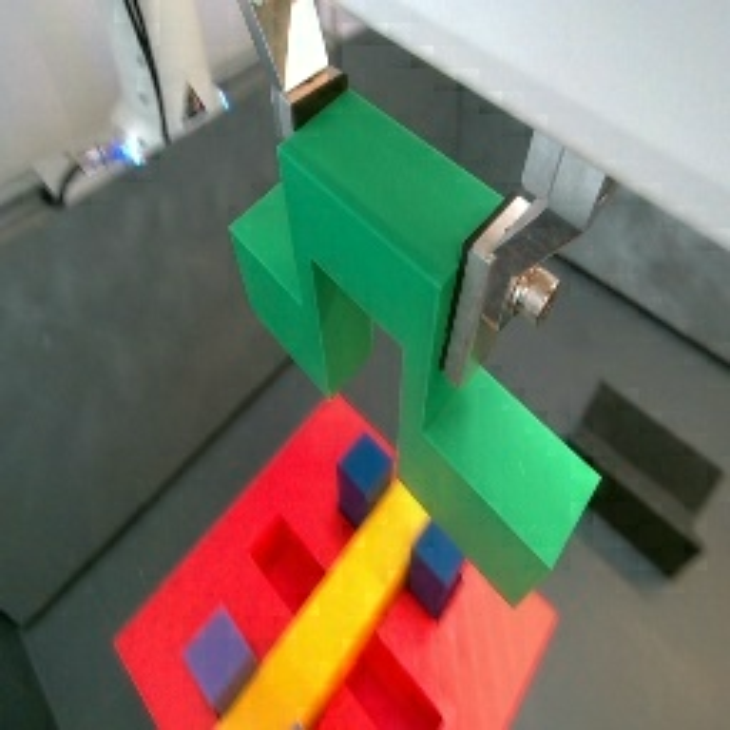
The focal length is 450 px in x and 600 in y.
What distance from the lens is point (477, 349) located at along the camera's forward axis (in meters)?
0.13

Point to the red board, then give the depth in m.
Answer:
(286, 500), 0.372 m

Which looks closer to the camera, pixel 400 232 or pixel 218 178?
pixel 400 232

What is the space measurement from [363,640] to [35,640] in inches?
11.04

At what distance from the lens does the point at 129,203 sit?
1.362 ft

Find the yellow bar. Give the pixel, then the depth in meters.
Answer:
[343, 614], 0.302 meters

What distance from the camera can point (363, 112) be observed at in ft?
0.47

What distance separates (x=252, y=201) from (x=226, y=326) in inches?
4.24

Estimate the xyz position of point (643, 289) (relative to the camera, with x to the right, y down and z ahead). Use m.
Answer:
(0.355, -0.073, 0.548)

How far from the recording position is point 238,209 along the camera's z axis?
1.560 ft

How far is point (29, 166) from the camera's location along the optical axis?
0.70 m

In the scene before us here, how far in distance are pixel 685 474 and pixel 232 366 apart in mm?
453

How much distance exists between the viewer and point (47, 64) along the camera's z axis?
0.67 meters

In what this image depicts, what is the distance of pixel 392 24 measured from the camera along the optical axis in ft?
0.26

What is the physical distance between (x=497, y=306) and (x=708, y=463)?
425mm

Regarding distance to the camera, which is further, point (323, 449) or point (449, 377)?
point (323, 449)

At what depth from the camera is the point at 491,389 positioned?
16.3 centimetres

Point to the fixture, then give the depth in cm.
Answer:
(643,471), 43.7 cm

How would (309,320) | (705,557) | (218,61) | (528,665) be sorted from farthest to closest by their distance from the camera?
(218,61), (705,557), (528,665), (309,320)

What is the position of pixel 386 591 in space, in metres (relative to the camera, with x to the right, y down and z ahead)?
(0.021, 0.117, 0.311)
